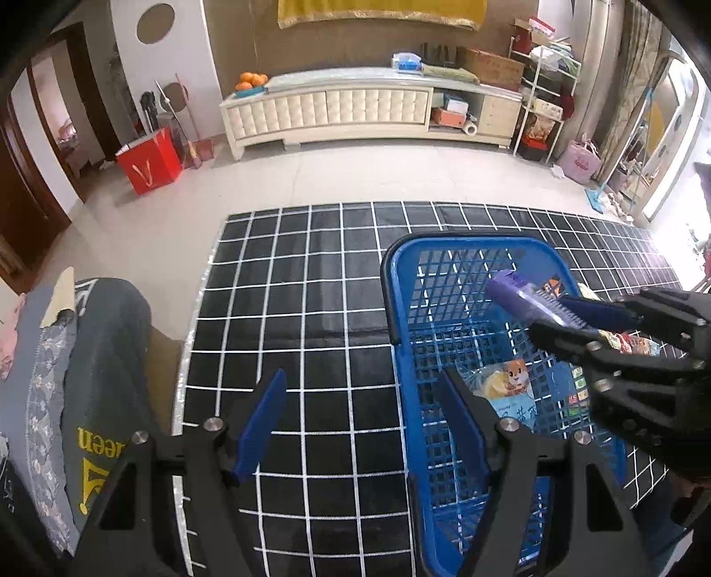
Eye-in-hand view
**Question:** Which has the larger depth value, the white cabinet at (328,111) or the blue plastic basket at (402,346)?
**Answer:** white cabinet

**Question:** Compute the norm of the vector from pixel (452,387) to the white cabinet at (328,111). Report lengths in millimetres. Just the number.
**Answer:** 1468

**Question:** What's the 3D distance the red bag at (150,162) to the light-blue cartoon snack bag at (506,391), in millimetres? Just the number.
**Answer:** 1846

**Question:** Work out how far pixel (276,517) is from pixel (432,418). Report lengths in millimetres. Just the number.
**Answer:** 190

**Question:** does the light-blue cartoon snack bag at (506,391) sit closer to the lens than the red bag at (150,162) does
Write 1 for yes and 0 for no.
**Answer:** 1

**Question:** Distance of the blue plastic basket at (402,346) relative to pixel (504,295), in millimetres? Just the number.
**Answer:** 73

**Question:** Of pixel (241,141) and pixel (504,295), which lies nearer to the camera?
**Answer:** pixel (504,295)

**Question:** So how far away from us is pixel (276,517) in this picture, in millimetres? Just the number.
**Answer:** 193

